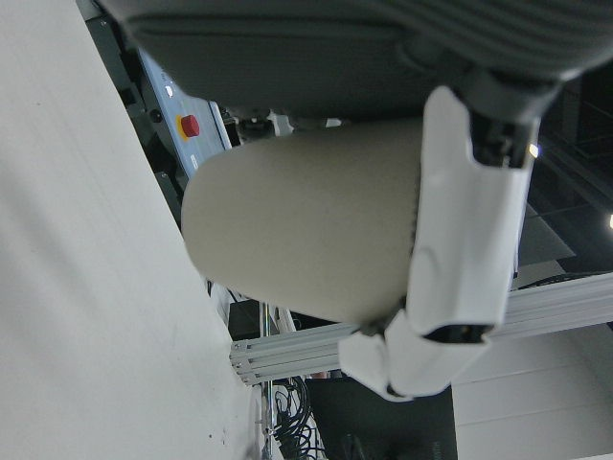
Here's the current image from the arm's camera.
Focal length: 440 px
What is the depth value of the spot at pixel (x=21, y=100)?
Depth: 331 mm.
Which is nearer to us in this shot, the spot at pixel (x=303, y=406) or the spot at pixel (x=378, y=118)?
It's the spot at pixel (x=378, y=118).
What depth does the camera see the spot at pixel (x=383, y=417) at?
1053 mm.
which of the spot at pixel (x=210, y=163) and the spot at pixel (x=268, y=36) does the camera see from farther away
That would be the spot at pixel (x=210, y=163).
